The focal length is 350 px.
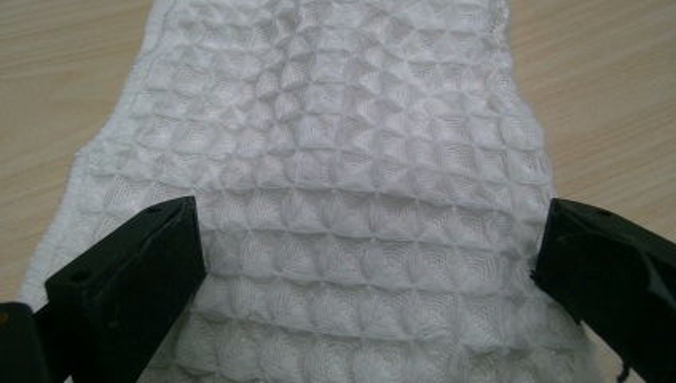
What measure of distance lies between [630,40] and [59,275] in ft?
0.648

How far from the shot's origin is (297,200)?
0.316 ft

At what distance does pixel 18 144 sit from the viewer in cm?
11.8

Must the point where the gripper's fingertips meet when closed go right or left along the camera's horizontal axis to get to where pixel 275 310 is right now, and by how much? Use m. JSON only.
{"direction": "left", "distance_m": 0.026}

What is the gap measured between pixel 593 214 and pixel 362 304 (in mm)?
56

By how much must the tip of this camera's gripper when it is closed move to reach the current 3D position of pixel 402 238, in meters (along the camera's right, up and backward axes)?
(0.008, -0.005, 0.020)

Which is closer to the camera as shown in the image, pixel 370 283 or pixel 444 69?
pixel 370 283

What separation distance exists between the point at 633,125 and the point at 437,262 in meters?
0.090

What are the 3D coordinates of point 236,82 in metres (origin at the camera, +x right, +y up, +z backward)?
(-0.036, 0.039, -0.122)

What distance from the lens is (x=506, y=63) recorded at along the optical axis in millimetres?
125

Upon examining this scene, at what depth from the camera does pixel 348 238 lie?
0.093 metres

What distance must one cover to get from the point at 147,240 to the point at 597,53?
16.8cm

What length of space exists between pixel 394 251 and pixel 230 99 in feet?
0.245

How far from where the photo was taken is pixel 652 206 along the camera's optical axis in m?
0.104

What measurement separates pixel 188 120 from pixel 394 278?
0.269ft

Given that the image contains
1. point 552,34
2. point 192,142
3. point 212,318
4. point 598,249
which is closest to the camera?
point 598,249

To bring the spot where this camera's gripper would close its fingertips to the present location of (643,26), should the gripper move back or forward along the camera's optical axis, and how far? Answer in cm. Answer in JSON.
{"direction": "forward", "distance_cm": 2.9}

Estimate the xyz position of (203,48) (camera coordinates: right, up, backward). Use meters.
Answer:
(-0.050, 0.053, -0.128)

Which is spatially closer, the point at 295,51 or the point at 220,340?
the point at 220,340

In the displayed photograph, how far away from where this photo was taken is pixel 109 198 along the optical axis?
0.101 metres

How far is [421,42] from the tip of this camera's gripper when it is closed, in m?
0.065

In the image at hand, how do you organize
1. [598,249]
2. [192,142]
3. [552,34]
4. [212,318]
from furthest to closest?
1. [552,34]
2. [192,142]
3. [212,318]
4. [598,249]

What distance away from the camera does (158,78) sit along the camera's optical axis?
0.121 m

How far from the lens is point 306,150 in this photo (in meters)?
0.101

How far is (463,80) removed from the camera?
121mm

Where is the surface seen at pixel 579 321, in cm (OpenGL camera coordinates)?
(5.5, -2.9, -7.8)

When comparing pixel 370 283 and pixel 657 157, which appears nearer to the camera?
pixel 370 283
